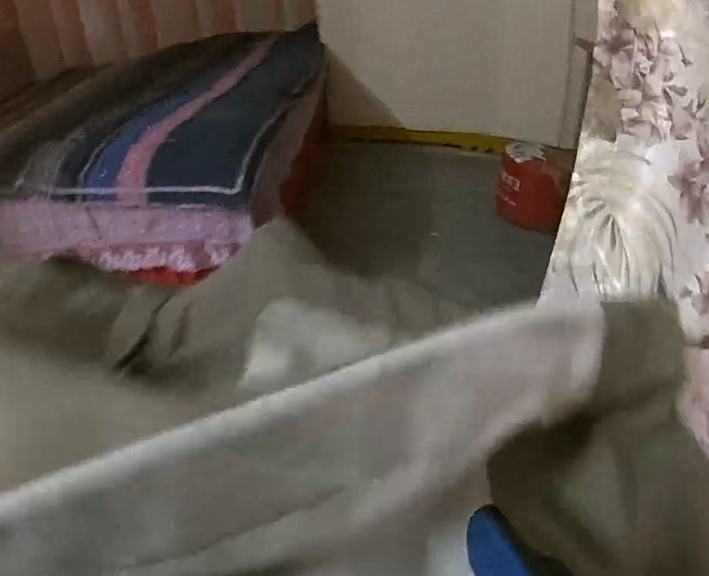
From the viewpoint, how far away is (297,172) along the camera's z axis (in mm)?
1516

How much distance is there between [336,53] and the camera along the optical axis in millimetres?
2119

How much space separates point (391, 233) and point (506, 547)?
162.2cm

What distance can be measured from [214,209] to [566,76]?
75.49 inches

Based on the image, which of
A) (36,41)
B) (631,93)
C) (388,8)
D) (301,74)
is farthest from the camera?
(36,41)

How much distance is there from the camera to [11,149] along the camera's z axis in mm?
1240

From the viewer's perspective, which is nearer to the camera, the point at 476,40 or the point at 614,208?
the point at 614,208

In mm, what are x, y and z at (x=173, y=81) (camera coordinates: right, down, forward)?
(-666, -844, 1622)

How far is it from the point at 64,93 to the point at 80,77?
41.2 centimetres

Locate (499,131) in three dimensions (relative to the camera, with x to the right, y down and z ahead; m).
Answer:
(0.755, -0.823, 2.255)

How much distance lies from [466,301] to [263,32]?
2.10 metres

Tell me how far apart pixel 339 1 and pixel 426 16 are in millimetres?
408

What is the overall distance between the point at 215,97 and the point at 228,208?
539mm

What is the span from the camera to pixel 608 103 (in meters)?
0.25

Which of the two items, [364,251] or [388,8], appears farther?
[388,8]

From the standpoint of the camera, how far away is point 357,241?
5.391 feet

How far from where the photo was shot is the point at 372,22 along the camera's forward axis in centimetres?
199.9

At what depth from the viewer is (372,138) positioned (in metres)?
2.37

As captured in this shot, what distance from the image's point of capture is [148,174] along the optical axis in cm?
101.9

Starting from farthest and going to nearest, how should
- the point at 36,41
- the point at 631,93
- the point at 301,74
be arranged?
1. the point at 36,41
2. the point at 301,74
3. the point at 631,93

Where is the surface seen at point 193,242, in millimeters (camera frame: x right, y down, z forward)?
(-396, -122, 1118)

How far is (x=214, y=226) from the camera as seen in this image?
3.535 feet

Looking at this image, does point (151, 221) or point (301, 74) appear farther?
point (301, 74)
